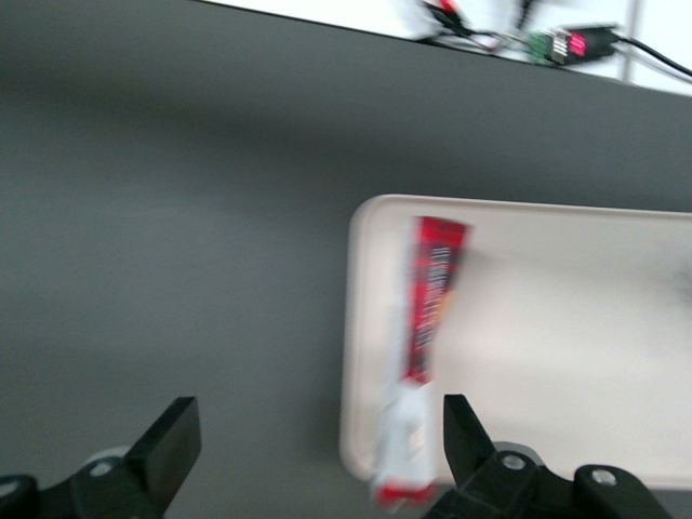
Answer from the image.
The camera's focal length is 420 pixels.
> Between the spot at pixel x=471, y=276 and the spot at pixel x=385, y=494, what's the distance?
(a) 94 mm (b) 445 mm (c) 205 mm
c
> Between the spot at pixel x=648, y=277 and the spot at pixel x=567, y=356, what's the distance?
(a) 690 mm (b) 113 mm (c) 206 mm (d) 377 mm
b
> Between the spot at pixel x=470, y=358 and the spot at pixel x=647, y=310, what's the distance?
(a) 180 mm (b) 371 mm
a
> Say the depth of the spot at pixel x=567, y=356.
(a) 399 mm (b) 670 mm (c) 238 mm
a
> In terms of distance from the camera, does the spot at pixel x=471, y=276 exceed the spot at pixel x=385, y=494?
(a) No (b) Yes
b
